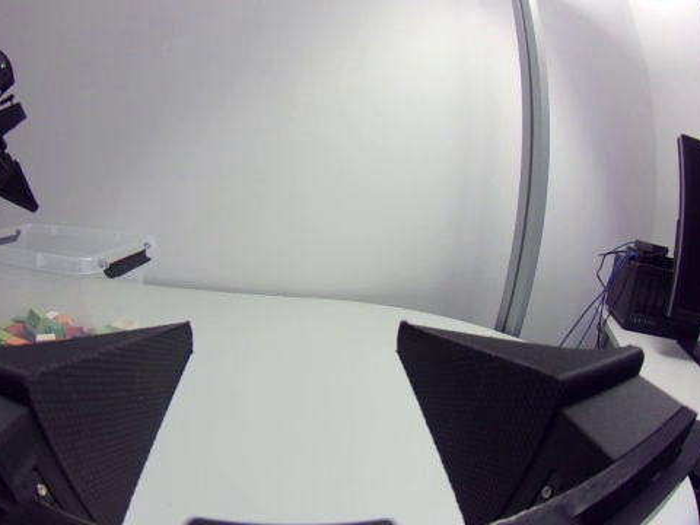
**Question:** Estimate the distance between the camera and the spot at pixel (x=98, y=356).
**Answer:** around 4.9 cm

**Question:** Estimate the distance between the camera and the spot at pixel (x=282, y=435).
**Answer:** around 32.2 cm

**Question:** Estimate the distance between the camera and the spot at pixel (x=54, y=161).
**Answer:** around 58.8 cm

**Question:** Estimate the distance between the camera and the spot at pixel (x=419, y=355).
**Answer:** around 9.4 cm

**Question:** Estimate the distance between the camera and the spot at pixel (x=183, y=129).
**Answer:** around 66.8 cm

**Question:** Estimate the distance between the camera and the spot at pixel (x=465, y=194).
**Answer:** around 87.2 cm

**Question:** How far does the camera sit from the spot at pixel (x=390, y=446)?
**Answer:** around 32.4 cm

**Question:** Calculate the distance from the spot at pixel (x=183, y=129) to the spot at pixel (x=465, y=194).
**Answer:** around 75.5 cm

